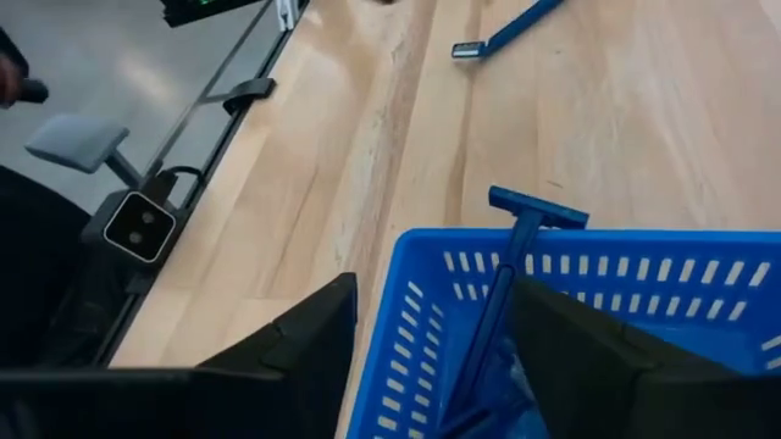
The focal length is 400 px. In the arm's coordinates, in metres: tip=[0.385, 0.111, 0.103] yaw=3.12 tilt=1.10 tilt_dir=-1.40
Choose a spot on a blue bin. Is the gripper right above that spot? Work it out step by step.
Blue bin: at (687, 284)
Spot straight below the gripper: (469, 356)
Error right in the image ~ 0.085 m
Error up in the image ~ 0.023 m
Image right, in the arm's axes = (cos(yaw), sin(yaw)) = (cos(3.12), sin(3.12)) = (-1.000, 0.022)
Image up, in the arm's axes = (-sin(yaw), cos(yaw)) = (-0.022, -1.000)
Move = error right * image right + error up * image up = 0.085 * (-1.000, 0.022) + 0.023 * (-0.022, -1.000) = (-0.086, -0.021) m
Target = tip + move = (0.385, 0.111) + (-0.086, -0.021) = (0.299, 0.090) m
Distance to move = sqrt((-0.086)**2 + (-0.021)**2) = 0.089 m
Lined up (within 0.02 m)? 0.089 >= 0.02, so no
